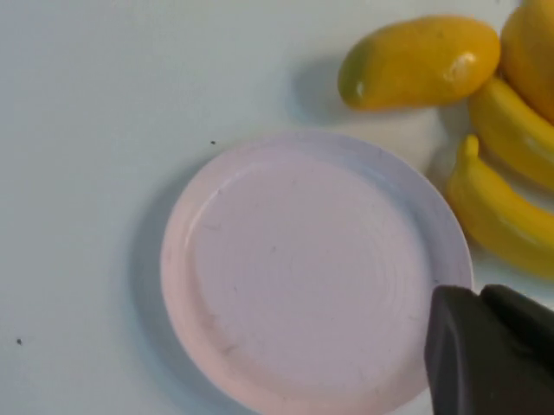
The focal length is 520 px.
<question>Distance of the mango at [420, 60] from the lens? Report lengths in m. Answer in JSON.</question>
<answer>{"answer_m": 0.341}</answer>
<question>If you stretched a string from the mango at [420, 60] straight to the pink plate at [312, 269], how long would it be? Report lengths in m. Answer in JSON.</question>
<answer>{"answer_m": 0.152}</answer>
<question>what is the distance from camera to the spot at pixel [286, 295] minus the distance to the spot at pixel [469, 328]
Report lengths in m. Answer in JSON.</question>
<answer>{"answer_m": 0.223}</answer>
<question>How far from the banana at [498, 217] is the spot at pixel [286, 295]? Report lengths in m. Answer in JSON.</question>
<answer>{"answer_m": 0.138}</answer>
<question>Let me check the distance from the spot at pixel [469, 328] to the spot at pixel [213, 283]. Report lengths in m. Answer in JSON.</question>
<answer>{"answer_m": 0.233}</answer>
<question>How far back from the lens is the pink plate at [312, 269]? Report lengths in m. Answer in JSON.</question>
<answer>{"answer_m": 0.322}</answer>
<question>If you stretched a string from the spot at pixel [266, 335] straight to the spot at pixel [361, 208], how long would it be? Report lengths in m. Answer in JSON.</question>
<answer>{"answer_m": 0.104}</answer>
